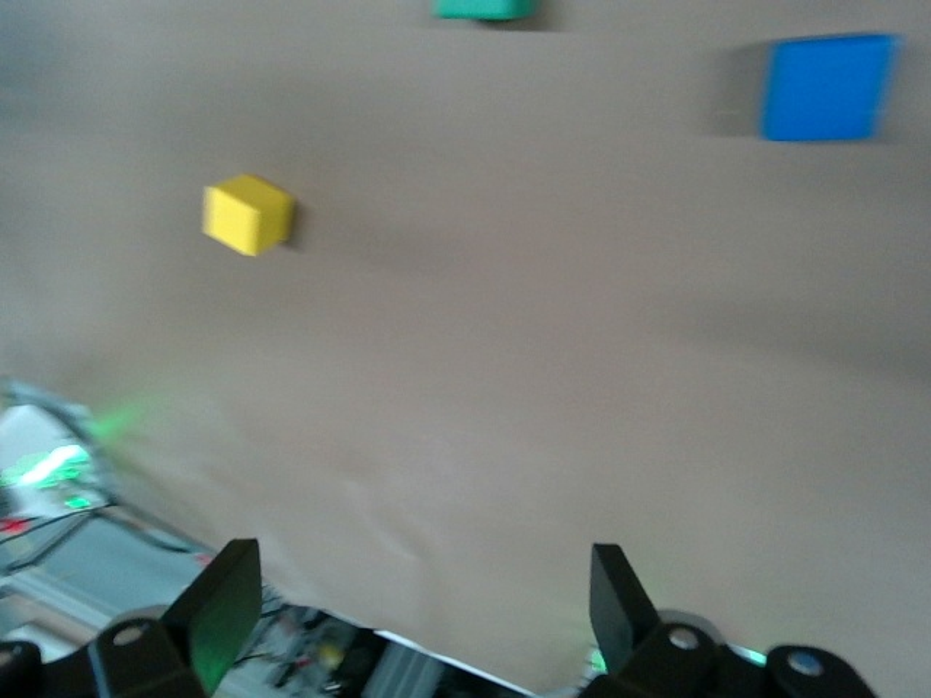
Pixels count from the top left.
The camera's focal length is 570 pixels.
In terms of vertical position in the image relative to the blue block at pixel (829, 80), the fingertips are further down.
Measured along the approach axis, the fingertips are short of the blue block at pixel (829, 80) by 15.0 centimetres.
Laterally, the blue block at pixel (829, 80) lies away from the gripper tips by 20.2 centimetres right.
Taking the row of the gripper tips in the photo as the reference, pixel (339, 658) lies below it.
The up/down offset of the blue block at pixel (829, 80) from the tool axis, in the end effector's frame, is 18.6 centimetres up.
